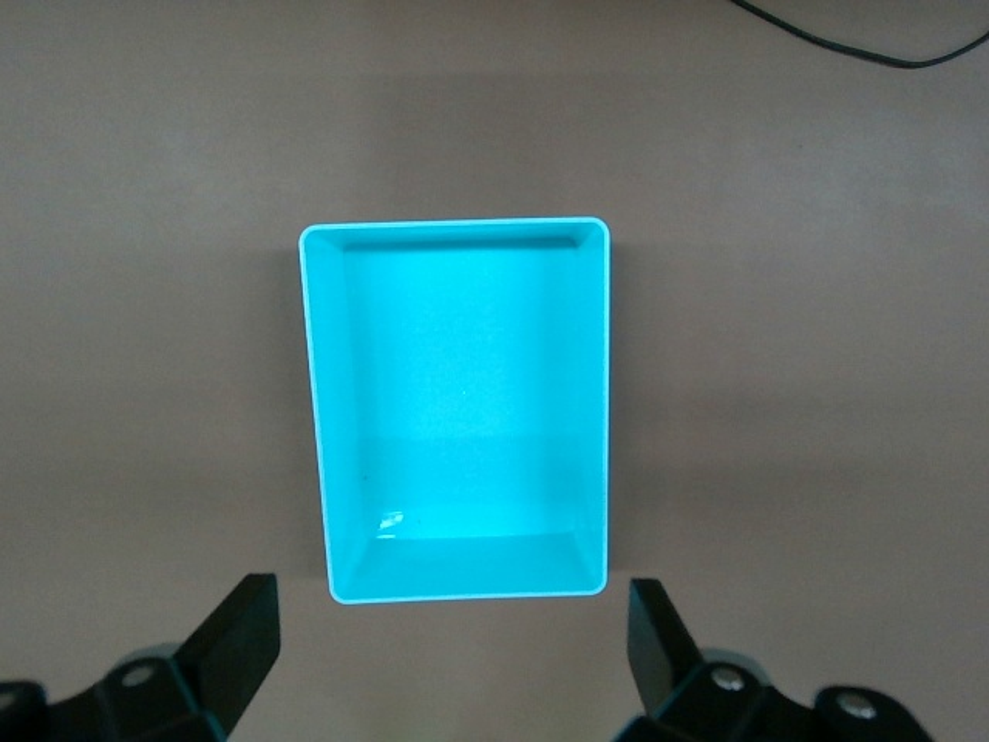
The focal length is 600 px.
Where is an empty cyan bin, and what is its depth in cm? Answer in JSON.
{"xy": [452, 224], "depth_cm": 45.8}
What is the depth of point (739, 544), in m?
0.62
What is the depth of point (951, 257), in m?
0.57
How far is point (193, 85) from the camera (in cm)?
53.5
